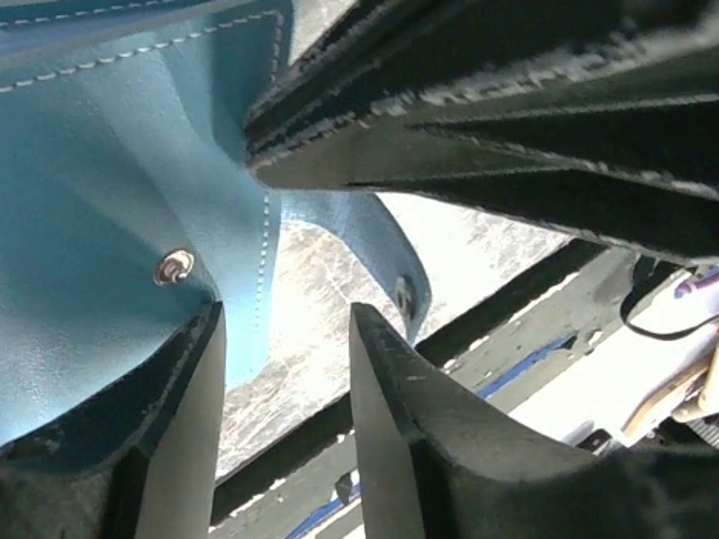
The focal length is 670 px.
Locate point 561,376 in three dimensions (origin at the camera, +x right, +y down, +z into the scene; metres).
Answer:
(0.124, 0.066, 0.431)

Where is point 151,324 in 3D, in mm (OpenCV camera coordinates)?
(-43, 11, 135)

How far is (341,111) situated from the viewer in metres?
0.09

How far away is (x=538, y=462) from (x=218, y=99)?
0.08m

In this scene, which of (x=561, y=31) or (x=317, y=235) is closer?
(x=561, y=31)

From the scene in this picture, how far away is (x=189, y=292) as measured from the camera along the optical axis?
137 mm

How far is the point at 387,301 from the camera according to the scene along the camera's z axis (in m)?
0.23

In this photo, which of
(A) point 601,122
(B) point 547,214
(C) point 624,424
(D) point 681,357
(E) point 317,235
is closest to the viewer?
(A) point 601,122

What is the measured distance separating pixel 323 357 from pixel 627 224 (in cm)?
13.8

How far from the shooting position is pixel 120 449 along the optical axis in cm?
6.9

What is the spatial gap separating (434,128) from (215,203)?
1.97 inches

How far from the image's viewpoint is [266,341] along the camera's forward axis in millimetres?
173

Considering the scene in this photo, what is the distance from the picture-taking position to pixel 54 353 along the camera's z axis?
0.12 metres

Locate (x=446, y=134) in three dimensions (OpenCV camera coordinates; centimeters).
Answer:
(1.2, -1.9, 9.6)

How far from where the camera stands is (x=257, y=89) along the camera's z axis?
116mm

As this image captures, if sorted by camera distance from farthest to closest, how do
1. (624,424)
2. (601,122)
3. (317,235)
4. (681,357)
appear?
(624,424)
(681,357)
(317,235)
(601,122)

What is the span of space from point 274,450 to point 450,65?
0.725 ft

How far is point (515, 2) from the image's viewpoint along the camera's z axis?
0.07 metres

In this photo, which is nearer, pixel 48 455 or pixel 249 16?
pixel 48 455

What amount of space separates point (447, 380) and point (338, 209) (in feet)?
0.16

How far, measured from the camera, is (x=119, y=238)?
0.12m

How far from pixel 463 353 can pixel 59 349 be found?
0.21 meters

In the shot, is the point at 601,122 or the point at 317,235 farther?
the point at 317,235
